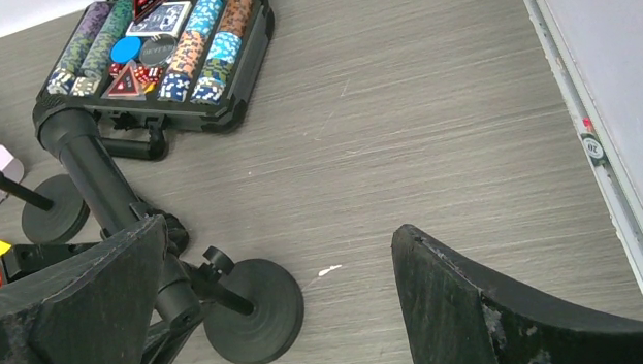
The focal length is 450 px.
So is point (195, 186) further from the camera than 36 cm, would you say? yes
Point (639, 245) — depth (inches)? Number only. 19.1
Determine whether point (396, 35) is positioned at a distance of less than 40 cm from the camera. no
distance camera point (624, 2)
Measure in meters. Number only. 0.451
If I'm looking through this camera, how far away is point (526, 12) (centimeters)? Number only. 57.1
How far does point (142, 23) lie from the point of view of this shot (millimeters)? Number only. 644
